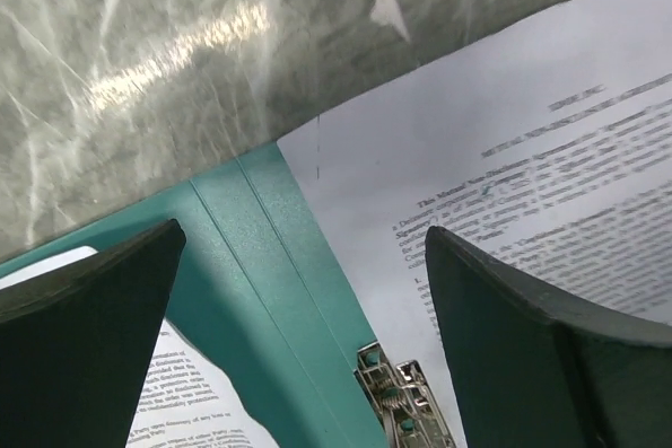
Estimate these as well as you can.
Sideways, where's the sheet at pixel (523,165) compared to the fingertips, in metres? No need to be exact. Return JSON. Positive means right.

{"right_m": 0.09}

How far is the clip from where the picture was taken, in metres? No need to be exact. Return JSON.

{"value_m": 0.22}

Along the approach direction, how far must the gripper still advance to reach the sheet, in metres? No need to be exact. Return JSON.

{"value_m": 0.03}

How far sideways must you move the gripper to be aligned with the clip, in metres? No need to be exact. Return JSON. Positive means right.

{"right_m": 0.05}

